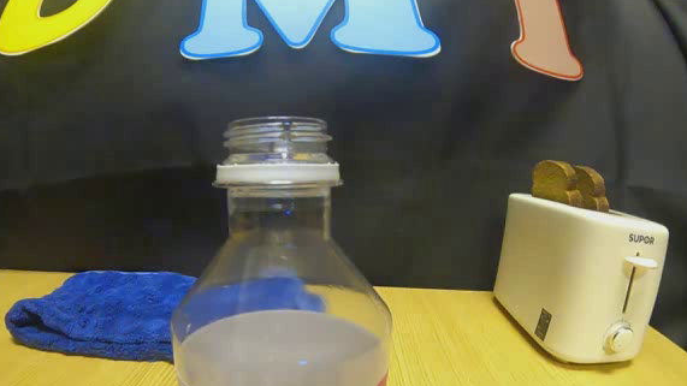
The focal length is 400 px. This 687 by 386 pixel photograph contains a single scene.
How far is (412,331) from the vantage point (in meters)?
0.395

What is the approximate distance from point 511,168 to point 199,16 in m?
0.516

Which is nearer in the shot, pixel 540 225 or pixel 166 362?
pixel 166 362

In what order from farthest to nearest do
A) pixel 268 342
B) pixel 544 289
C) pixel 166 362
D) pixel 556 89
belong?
pixel 556 89
pixel 544 289
pixel 166 362
pixel 268 342

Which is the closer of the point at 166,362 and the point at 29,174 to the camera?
the point at 166,362

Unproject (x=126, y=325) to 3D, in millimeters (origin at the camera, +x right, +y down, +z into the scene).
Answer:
(-213, 139, 314)

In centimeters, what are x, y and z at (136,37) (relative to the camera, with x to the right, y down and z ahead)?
(-30.0, -30.6, 50.8)

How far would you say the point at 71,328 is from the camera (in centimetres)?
29.7

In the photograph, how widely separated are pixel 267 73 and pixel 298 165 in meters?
0.472

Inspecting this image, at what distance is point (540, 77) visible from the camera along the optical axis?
1.680 ft

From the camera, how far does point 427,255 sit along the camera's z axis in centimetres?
54.4

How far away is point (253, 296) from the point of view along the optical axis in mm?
84

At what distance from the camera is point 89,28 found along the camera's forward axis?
50.4cm

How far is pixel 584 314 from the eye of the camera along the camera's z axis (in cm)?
28.7

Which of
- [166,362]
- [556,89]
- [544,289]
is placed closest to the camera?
[166,362]

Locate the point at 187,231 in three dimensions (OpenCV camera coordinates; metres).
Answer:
(-0.231, 0.058, 0.539)

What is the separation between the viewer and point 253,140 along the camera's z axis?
9.5 cm

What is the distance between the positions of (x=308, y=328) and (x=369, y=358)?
0.058 feet

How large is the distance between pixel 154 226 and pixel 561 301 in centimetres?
54.9

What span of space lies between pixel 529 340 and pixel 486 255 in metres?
0.191

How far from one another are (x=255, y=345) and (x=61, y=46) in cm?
71.9

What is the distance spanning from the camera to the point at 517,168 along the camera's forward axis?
527 mm

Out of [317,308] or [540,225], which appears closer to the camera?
[317,308]
